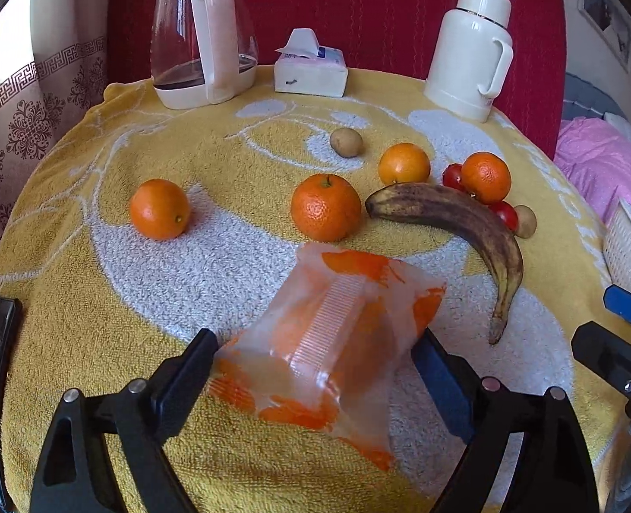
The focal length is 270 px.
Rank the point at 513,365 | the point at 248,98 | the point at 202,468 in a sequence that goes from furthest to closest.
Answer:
the point at 248,98
the point at 513,365
the point at 202,468

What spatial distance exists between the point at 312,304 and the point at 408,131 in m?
0.247

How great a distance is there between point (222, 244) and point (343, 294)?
9.2cm

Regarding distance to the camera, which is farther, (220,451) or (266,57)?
(266,57)

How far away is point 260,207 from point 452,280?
13.1 centimetres

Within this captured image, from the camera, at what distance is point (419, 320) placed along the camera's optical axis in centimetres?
9.4

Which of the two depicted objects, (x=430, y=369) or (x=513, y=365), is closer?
(x=430, y=369)

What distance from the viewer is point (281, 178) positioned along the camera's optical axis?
0.191 metres

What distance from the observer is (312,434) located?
3.70 inches

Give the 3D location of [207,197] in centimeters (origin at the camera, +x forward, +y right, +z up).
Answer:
(17.3, -7.6, 4.1)

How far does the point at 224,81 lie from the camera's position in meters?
0.230

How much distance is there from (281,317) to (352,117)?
0.237 m

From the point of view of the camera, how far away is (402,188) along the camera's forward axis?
160mm

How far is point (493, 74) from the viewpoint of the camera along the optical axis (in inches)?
10.09

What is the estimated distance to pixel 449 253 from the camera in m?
0.160

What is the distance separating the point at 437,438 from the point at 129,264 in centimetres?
19.2

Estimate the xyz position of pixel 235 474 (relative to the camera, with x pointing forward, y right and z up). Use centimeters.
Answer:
(7.7, -3.2, -8.8)

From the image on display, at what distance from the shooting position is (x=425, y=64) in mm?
611

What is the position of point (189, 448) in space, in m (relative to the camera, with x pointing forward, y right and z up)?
(0.082, -0.053, -0.082)

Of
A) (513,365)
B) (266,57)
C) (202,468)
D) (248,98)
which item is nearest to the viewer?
(202,468)

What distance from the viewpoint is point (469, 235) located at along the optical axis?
0.515 feet

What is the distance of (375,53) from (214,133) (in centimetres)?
66.0

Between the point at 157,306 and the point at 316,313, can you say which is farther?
the point at 157,306
